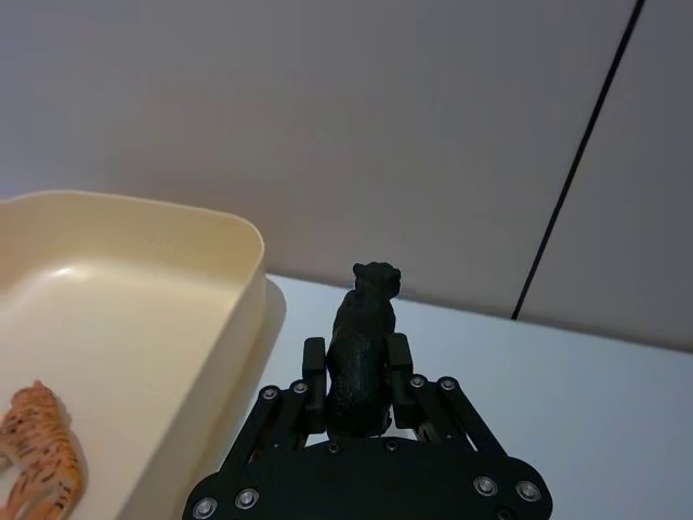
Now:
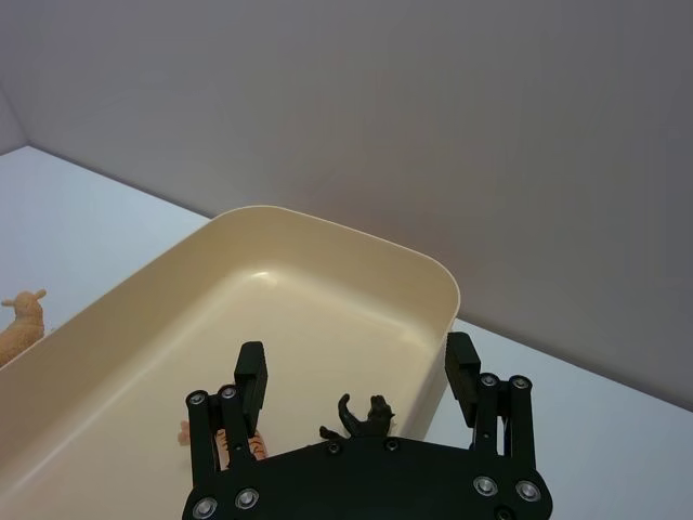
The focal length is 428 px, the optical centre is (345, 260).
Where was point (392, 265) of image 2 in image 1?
[200, 232]
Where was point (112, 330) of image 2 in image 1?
out of view
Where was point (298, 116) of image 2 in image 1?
[60, 82]
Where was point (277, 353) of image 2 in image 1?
[86, 349]
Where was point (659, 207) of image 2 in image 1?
[415, 128]
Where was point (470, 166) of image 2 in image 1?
[248, 113]
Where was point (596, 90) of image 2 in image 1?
[332, 18]
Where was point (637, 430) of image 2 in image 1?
[447, 342]
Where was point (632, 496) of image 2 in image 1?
hidden
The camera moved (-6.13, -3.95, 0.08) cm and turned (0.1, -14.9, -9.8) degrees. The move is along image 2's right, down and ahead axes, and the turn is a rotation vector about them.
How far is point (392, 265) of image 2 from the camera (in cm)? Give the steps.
Same point in image 1: (200, 232)
Lens distortion: small
Without the rotation = (200, 232) rotated by (-0.1, 14.9, 9.8) degrees = (322, 220)
Parallax in x = 322 - 392 = -70 px
Pixels from centre = 322 - 345 = -23 px
Depth = (focal length * move right - pixels from centre * move ahead) / parallax = (428 * (-6.13) - (-23) * 0.08) / (-70) = (-2623.64 - (-1.84)) / (-70) = -2621.8 / (-70) = 37.5 cm
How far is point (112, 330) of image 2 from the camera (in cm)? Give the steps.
Same point in image 1: out of view, so can't triangulate
Depth by eye ~ 34.1 cm
